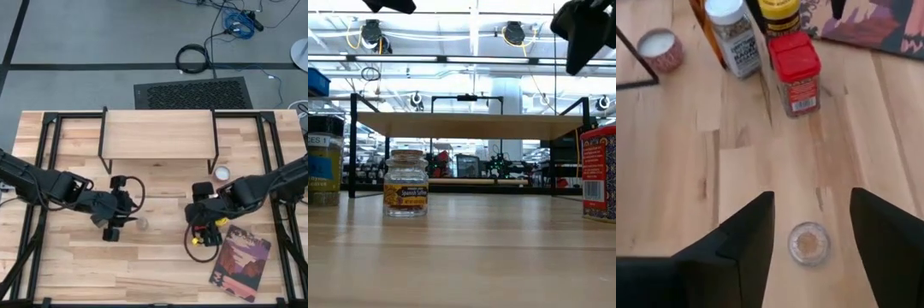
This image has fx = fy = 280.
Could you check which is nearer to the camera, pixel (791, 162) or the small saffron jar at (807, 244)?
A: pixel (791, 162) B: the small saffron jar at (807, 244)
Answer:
B
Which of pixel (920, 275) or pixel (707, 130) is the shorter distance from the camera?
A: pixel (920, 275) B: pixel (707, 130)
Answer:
A
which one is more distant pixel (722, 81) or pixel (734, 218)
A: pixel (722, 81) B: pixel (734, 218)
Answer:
A
